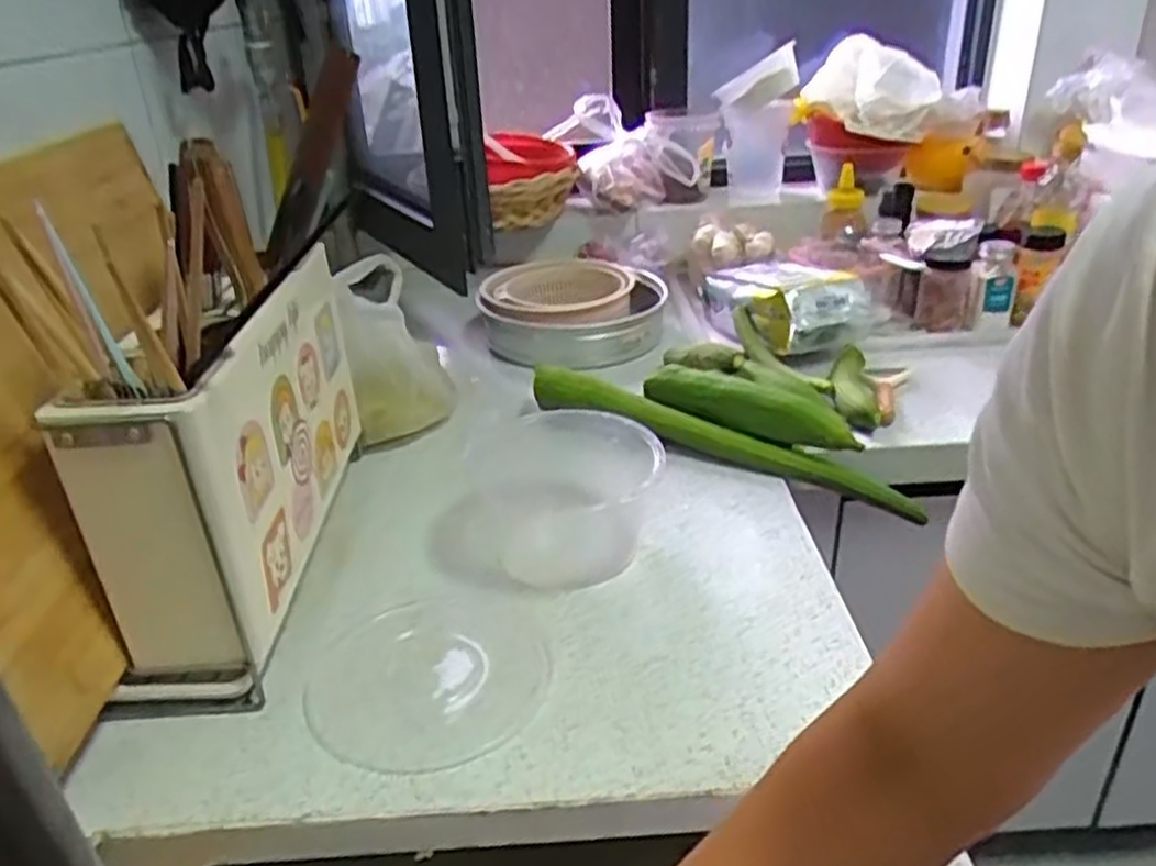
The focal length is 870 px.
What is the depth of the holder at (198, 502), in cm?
68.8
